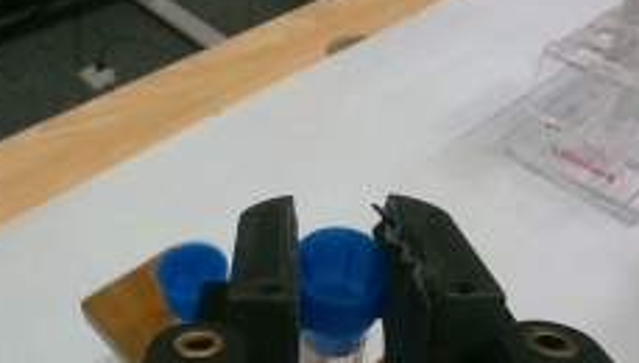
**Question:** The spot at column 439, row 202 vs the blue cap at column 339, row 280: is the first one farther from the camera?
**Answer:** yes

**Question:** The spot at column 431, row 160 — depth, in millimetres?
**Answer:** Estimated at 363 millimetres.

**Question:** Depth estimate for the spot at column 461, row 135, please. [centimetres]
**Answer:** Maybe 38.3 centimetres.

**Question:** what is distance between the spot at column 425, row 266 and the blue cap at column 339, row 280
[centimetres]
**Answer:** Approximately 1.5 centimetres.

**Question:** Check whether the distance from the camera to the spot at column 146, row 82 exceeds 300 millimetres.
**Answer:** yes

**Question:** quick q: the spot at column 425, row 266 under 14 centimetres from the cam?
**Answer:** yes

